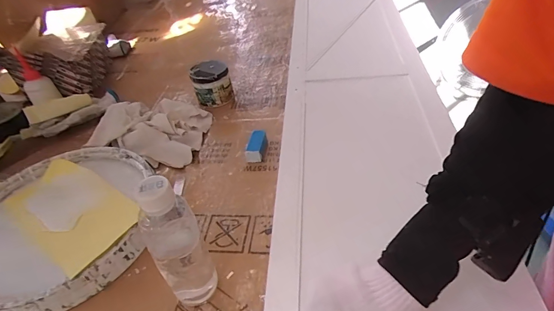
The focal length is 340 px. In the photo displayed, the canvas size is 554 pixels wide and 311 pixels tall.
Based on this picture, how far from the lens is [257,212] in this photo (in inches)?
19.90

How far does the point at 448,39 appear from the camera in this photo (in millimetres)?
1621

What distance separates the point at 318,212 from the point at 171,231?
0.996ft

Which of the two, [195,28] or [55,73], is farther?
[195,28]

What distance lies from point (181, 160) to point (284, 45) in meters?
0.46

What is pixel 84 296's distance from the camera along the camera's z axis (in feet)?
1.39

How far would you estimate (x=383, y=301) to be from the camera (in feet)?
0.99

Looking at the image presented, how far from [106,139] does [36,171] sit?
122 mm

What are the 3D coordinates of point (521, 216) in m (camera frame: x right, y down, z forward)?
(0.230, 0.057, 0.320)

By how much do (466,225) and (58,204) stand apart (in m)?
0.55

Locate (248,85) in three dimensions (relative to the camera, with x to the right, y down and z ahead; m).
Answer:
(-0.067, -0.164, 0.790)

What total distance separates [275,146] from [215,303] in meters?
0.29

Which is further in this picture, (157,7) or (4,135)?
(157,7)

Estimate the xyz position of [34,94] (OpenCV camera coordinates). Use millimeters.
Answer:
(-492, -125, 691)

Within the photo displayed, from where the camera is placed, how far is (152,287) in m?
0.43

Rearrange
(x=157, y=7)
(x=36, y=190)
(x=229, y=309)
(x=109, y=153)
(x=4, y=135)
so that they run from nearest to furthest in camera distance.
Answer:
(x=229, y=309)
(x=36, y=190)
(x=109, y=153)
(x=4, y=135)
(x=157, y=7)

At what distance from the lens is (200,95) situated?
0.72 meters

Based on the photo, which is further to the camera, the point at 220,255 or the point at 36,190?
the point at 36,190

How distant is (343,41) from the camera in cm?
86.0

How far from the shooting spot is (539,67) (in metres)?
0.25

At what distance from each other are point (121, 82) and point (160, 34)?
275 mm

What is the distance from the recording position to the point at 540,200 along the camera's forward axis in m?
0.32

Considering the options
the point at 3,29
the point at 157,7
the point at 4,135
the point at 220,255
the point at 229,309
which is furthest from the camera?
the point at 157,7
